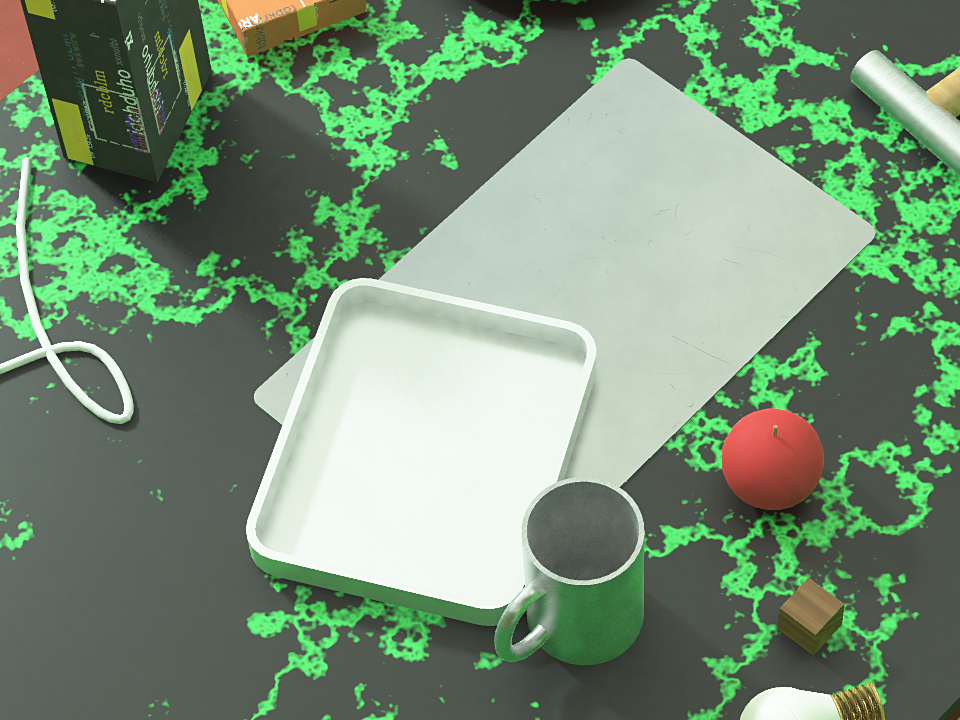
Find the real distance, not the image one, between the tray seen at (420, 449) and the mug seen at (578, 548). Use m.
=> 0.13m
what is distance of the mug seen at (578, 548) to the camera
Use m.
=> 1.78m
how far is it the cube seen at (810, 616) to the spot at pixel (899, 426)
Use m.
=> 0.16m
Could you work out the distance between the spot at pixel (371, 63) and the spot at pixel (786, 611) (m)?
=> 0.50m
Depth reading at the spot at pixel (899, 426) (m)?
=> 1.84m
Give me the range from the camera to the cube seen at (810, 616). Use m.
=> 1.75m
